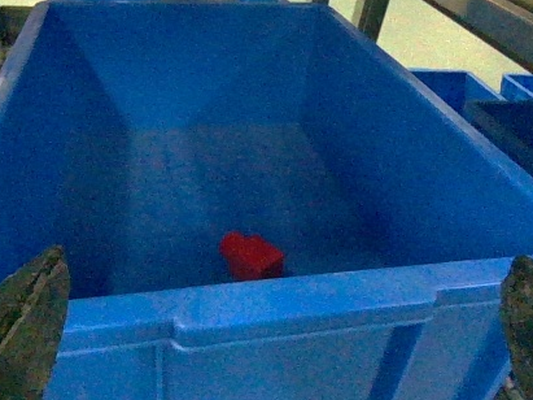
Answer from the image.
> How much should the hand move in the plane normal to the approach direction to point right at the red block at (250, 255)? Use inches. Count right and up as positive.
(-0.1, -9.7)
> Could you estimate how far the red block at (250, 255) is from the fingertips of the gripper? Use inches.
14.6
